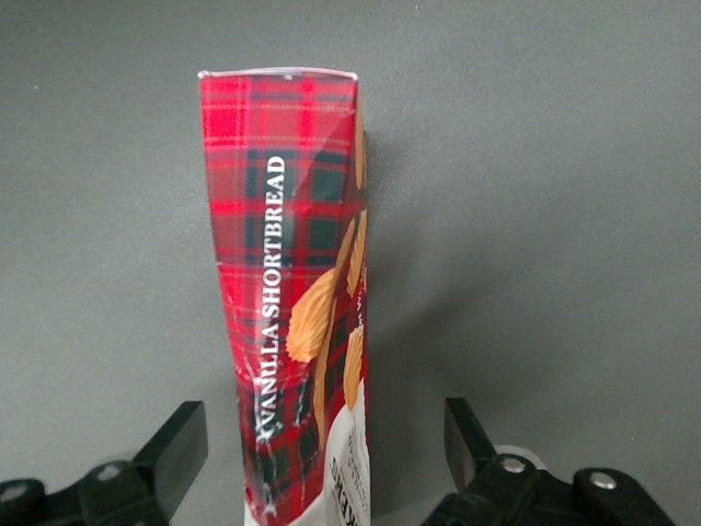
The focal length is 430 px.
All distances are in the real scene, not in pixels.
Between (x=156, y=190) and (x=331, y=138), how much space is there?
0.136 meters

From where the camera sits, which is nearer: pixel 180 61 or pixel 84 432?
pixel 180 61

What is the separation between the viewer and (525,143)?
20.9 cm

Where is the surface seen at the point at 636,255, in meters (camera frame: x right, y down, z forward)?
(0.145, -0.007, 0.217)

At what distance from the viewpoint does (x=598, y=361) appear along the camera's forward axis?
22.5cm

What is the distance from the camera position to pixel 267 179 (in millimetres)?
107

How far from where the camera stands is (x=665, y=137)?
0.683 feet

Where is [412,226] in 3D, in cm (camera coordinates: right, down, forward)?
(3.0, -2.1, 21.5)

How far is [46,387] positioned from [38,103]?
0.144 metres

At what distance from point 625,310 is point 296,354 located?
19.0 centimetres

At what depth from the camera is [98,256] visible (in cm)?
21.3

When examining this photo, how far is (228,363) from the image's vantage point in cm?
22.2

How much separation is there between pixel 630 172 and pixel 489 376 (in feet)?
0.411

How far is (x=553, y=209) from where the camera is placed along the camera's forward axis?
21.3 centimetres

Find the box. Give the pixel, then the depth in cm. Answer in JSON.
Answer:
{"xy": [290, 285], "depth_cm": 11.2}

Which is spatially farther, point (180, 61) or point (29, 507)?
point (180, 61)

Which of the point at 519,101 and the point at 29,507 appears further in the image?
the point at 519,101

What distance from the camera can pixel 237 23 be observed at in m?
0.199
